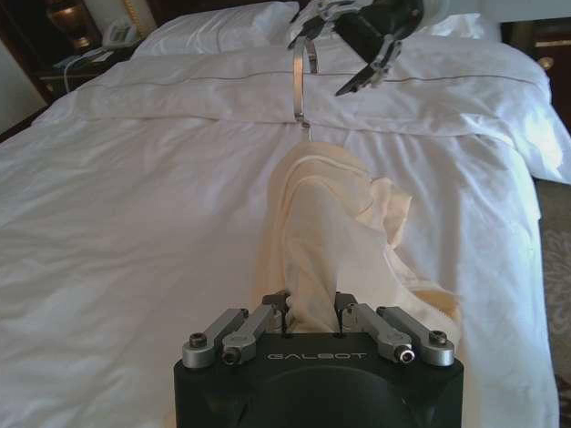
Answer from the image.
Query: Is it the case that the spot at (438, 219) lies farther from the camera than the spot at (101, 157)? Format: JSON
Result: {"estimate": false}
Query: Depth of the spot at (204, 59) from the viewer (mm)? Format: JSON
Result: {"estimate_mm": 1407}
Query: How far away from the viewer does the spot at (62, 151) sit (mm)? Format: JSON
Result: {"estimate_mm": 1232}
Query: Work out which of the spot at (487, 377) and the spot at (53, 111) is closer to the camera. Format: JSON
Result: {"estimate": "spot at (487, 377)"}
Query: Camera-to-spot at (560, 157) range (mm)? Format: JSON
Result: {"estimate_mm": 753}
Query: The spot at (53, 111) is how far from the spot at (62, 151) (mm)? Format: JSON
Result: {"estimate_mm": 440}
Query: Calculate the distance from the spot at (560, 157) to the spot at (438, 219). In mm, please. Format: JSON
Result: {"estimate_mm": 359}
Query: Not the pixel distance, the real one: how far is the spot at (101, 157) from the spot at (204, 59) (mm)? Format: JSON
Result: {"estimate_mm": 572}
